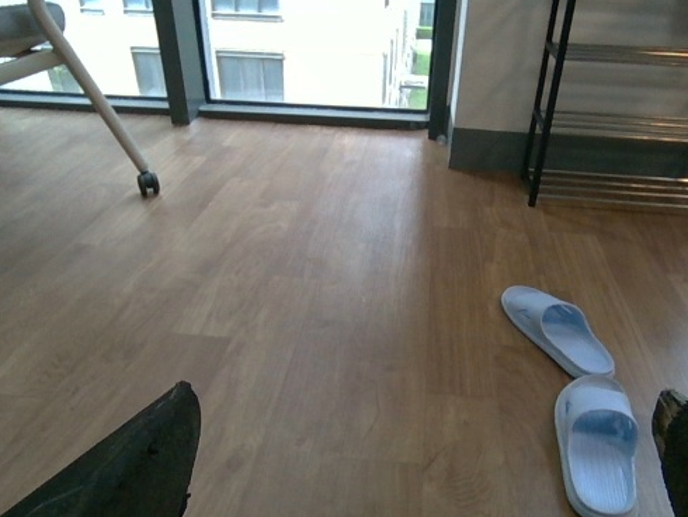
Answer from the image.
Point x=562, y=328 and point x=21, y=284 differ in depth, and the closer of them is point x=562, y=328.
The direct distance between point x=303, y=280 and point x=513, y=409 works out to 19 in.
The distance from the camera to point x=625, y=398 is 29 in.
The depth of point x=200, y=90 is 82 in.
The direct distance between point x=625, y=398 and point x=103, y=465 works out to 31 in.
From where the picture was taken, point x=303, y=280 is about 43 in away.
The camera is separated from point x=103, y=465 by 3 in.
By my estimate, point x=513, y=409 is 31 in from the camera.
